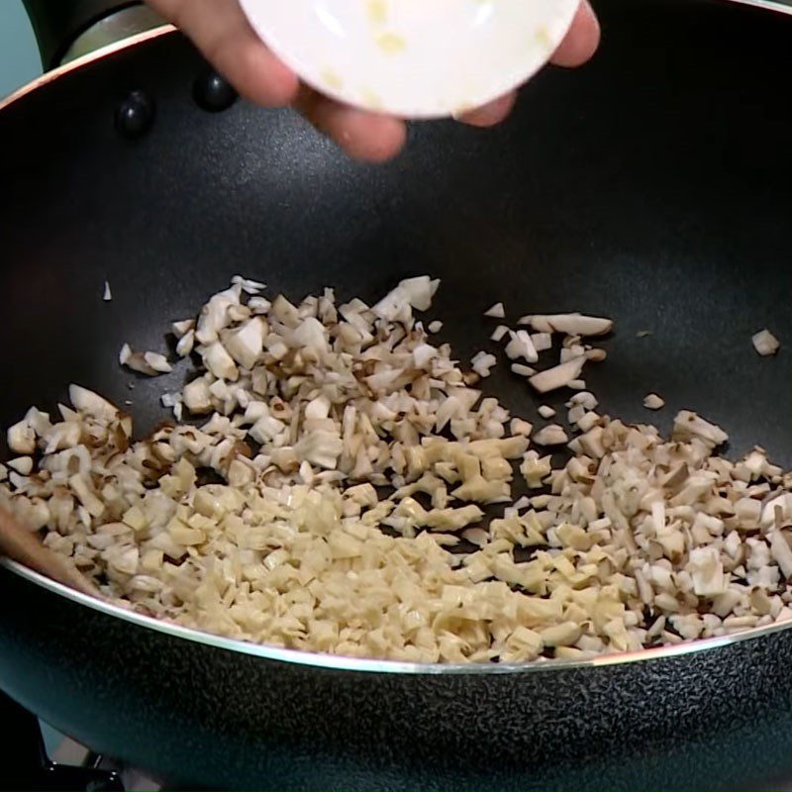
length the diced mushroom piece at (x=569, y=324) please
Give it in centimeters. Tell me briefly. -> I'd put the diced mushroom piece at (x=569, y=324) at 2.7 centimeters.
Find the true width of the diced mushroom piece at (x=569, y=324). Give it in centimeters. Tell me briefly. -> Close to 0.6 centimeters.
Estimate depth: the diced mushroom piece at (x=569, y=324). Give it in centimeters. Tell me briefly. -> Roughly 53.9 centimeters.
